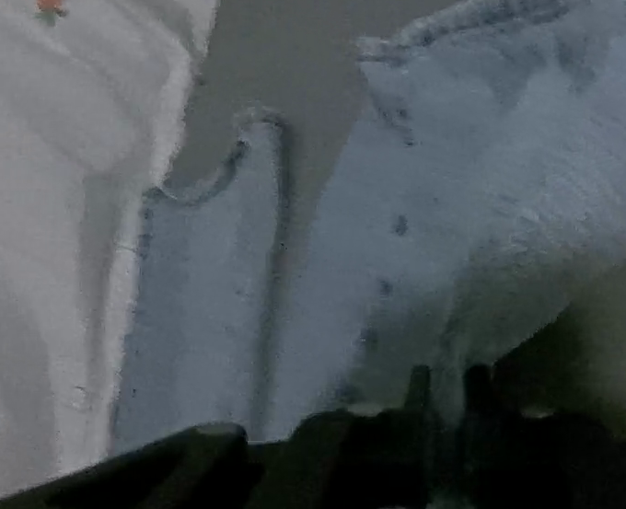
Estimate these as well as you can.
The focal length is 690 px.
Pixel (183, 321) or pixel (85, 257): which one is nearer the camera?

pixel (183, 321)

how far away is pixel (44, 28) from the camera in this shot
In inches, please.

26.4 inches

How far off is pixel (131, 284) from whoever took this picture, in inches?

29.1 inches

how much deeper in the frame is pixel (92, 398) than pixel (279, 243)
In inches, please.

11.2 inches

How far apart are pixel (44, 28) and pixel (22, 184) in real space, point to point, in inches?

6.5 inches

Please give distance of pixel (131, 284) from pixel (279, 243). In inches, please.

13.6 inches

